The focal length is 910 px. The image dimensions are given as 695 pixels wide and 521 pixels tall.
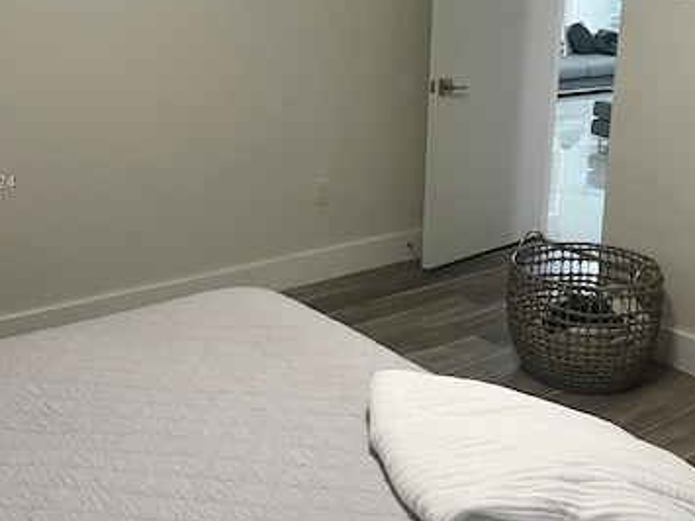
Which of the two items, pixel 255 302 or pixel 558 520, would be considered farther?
pixel 255 302

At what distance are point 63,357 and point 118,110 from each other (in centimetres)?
157

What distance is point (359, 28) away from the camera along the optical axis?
395cm

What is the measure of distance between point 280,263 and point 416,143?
0.90 metres

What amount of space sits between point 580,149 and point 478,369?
4.31 meters

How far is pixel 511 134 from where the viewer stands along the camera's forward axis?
443cm

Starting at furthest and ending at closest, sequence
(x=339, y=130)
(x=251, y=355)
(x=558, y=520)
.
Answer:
(x=339, y=130)
(x=251, y=355)
(x=558, y=520)

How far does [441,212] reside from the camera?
4.24m

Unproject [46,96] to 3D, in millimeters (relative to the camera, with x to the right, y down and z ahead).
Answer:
(-1046, -571, 3198)

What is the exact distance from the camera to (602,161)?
6836 mm

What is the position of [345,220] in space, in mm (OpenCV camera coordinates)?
(-7, -187, 4204)

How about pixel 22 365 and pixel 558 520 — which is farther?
pixel 22 365

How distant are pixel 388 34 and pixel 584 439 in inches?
112

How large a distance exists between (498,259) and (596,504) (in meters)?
3.15

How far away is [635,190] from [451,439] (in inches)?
83.1

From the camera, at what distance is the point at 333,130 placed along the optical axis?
4.02 meters

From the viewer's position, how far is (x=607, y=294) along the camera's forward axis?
3.13 metres

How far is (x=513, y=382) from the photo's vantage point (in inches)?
128

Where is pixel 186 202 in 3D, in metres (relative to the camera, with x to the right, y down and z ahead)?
(-0.64, -0.23, 3.68)

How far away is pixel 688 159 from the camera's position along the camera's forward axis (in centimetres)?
318

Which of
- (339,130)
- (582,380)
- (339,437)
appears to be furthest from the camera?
(339,130)

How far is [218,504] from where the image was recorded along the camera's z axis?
1.54 m

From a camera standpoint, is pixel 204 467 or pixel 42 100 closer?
pixel 204 467
